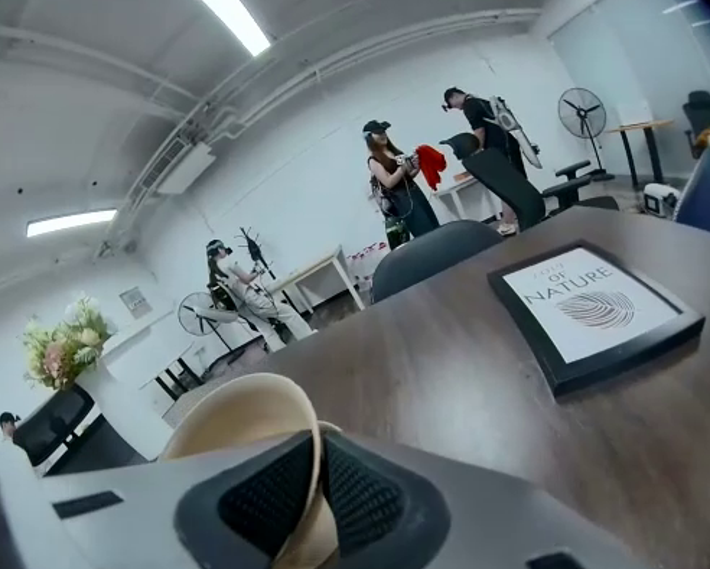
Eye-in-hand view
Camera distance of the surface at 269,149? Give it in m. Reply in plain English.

Roughly 2.69 m from the viewpoint.

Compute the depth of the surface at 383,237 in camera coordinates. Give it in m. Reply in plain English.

Around 2.98 m.

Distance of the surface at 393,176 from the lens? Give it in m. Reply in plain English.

Somewhere near 1.69 m.

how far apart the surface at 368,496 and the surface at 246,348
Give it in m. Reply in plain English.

About 3.91 m, straight-line.

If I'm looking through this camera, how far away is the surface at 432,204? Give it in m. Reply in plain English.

2.84 m.

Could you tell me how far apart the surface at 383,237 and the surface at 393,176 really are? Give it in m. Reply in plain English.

Straight line: 1.30 m.

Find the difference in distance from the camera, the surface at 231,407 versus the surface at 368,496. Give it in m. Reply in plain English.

Something like 0.06 m.

